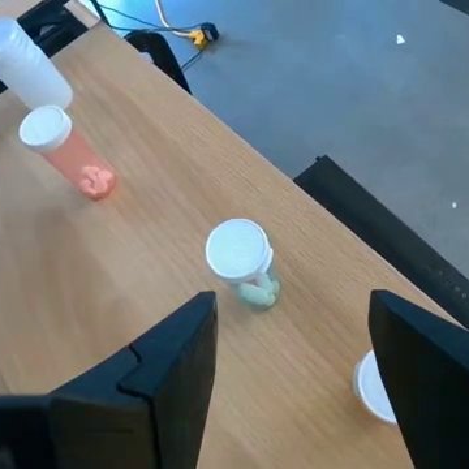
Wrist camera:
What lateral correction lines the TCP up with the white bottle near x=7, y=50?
6.7in left
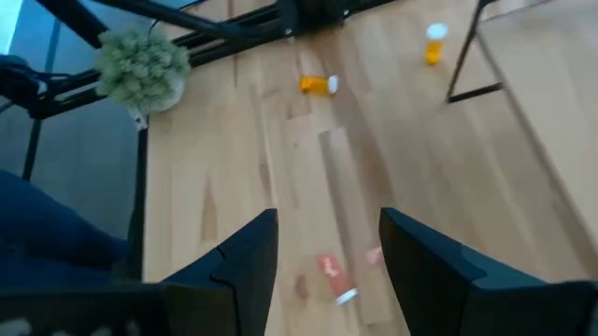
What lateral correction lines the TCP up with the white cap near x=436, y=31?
7.0in right
